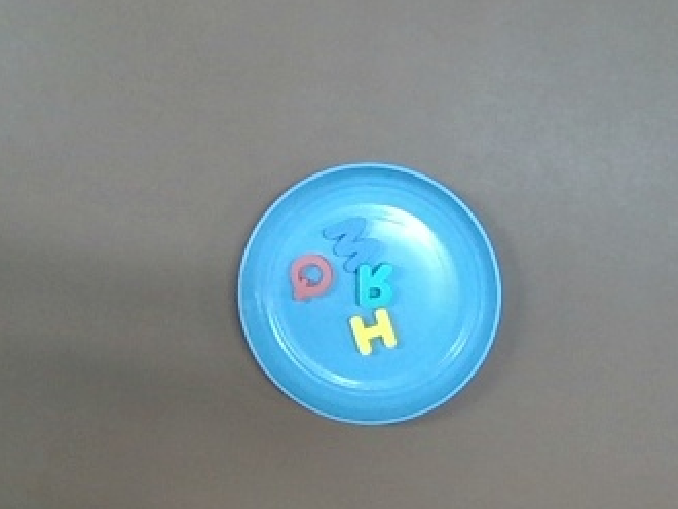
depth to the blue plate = 0.61m
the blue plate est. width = 0.20m
